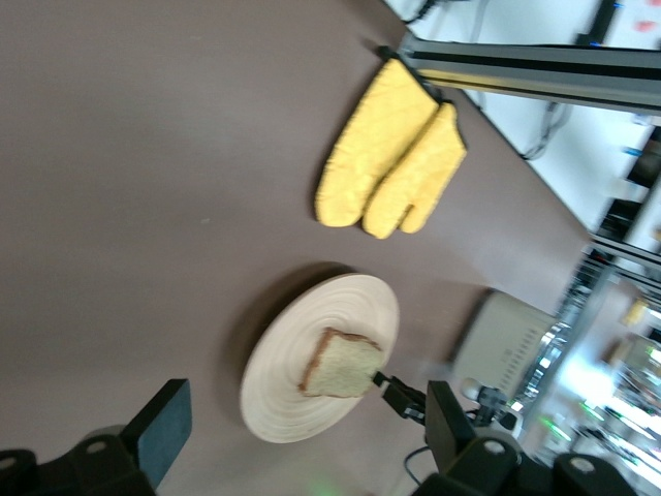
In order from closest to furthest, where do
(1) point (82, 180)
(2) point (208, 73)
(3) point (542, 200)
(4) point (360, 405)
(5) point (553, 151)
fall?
(1) point (82, 180) < (2) point (208, 73) < (4) point (360, 405) < (5) point (553, 151) < (3) point (542, 200)

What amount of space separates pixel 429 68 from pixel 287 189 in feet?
0.788

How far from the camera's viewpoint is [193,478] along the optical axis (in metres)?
0.594

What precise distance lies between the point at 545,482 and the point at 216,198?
1.335ft

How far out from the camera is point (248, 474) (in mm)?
676

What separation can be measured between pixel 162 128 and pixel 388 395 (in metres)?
0.544

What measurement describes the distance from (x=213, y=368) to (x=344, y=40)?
1.459 feet

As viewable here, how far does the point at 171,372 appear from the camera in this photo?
495 millimetres

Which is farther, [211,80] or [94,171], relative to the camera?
[211,80]

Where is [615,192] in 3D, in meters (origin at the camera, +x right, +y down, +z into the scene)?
(0.986, -0.210, 1.391)

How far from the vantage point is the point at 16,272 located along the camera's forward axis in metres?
0.347

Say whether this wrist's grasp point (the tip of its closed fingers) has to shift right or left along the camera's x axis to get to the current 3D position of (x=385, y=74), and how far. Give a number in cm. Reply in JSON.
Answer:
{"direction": "right", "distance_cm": 7.5}

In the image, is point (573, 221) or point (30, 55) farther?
point (573, 221)

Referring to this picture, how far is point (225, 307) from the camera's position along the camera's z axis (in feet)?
1.669

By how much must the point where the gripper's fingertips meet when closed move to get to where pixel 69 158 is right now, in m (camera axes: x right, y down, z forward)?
(-0.216, -0.143, 0.176)

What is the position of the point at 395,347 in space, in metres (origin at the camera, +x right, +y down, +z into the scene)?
(0.127, 0.197, 0.827)

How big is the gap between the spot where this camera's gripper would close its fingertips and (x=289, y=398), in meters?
0.507

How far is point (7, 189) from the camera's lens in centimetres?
32.2

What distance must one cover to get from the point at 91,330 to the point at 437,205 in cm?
56.3

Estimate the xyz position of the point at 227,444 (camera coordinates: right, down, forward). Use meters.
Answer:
(-0.164, 0.297, 0.615)

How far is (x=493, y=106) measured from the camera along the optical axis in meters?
0.715

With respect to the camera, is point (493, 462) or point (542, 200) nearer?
point (493, 462)

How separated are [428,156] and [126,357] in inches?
18.94

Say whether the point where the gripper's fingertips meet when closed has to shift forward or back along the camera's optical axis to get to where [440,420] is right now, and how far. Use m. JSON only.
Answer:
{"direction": "back", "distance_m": 0.036}

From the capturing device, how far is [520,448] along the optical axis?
0.114 meters

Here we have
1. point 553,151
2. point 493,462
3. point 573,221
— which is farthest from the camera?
point 573,221

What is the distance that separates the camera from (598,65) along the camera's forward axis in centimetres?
35.3
